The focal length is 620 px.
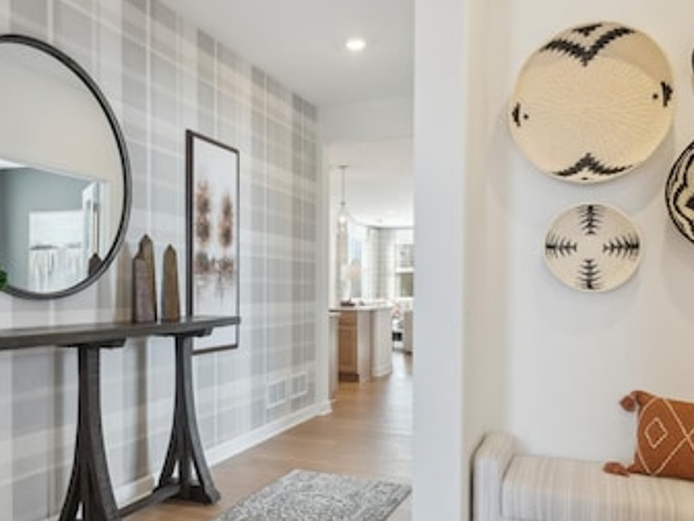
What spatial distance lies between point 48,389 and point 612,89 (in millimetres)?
2599

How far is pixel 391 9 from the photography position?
3.60 m

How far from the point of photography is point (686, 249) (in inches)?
96.0

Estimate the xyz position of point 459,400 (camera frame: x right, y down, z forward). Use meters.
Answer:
(0.37, 0.48, 2.10)

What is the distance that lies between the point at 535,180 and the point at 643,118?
1.39ft

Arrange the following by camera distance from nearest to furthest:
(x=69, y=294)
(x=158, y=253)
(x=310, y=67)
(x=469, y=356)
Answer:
(x=469, y=356), (x=69, y=294), (x=158, y=253), (x=310, y=67)

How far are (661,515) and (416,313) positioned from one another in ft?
3.31

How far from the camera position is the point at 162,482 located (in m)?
3.06

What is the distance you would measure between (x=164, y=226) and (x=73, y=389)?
1.08 metres

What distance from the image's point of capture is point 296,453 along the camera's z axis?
4.05m

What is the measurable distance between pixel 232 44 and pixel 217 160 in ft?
2.49

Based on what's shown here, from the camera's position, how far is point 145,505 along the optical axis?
282 cm

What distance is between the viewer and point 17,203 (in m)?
2.46

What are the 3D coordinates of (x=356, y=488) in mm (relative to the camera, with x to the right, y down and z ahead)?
(42, 1270, 3345)

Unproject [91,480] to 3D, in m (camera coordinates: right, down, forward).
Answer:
(-1.09, 0.94, 2.49)

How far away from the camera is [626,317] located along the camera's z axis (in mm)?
2491

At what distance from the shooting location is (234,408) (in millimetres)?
4115

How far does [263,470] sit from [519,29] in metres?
2.73

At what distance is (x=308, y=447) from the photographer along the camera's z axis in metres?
4.22

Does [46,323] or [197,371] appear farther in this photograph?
[197,371]

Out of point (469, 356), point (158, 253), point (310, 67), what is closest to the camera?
point (469, 356)

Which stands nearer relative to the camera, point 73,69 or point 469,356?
point 469,356
